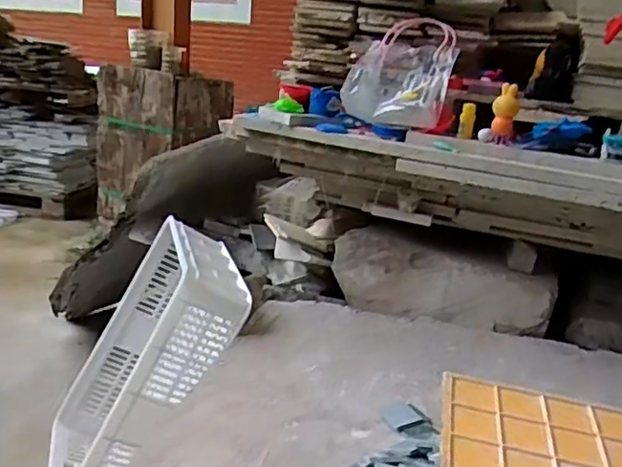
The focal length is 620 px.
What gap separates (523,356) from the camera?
114.8 cm

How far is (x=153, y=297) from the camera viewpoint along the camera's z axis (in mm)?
1461

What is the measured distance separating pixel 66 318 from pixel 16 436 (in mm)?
537

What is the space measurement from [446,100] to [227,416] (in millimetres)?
626

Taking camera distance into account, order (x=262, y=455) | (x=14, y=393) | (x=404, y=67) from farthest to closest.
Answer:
1. (x=14, y=393)
2. (x=404, y=67)
3. (x=262, y=455)

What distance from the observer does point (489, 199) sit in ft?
3.466

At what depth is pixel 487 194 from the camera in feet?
3.428

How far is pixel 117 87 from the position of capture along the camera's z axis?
7.726 ft

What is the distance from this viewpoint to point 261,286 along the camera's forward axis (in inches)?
55.14

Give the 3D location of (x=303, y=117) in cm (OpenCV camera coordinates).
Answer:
(-1.3, -20.0, 107.3)

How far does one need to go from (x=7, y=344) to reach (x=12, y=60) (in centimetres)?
125.8

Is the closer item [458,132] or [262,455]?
[262,455]

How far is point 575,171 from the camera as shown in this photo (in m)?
0.923

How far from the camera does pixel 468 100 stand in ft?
3.384

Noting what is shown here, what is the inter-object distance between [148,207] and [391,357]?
2.501ft

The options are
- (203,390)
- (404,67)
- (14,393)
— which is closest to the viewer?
(203,390)

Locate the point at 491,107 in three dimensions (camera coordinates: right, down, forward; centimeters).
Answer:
(28.9, -20.1, 99.8)

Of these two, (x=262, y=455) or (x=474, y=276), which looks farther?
(x=474, y=276)

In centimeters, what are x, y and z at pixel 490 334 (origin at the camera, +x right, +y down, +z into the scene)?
(35.3, 19.8, 122.1)

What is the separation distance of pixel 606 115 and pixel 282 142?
536 millimetres

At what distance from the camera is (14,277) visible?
7.620 feet

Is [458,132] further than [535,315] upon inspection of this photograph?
No

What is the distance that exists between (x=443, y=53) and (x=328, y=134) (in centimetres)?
23.4
